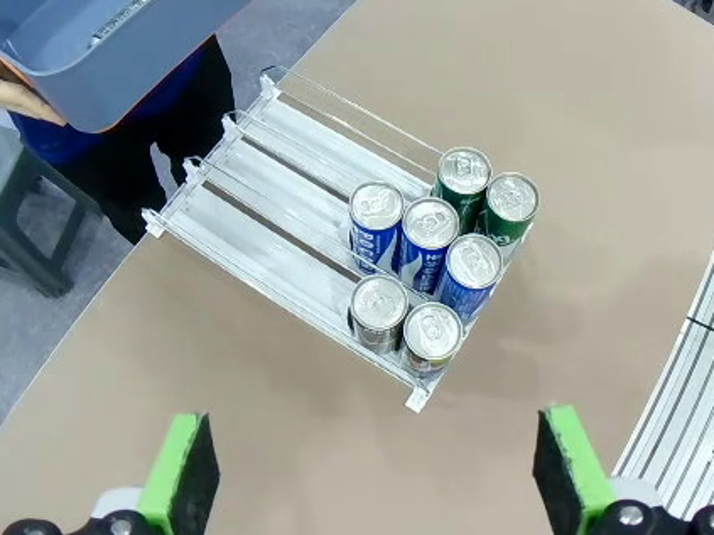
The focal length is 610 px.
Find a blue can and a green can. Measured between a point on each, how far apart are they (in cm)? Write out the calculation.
Blue can: pixel (473, 260), depth ≈ 53.4 cm
Green can: pixel (463, 178), depth ≈ 56.8 cm
Difference in the image plane ≈ 7.6 cm
Depth difference = 56.8 − 53.4 = 3.4 cm
Straight-line distance = √(difference in the image plane² + depth difference²) = √(7.6² + 3.4²) = 8.3 cm
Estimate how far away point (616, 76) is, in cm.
79.5
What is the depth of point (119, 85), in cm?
47.0
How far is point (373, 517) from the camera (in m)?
0.58
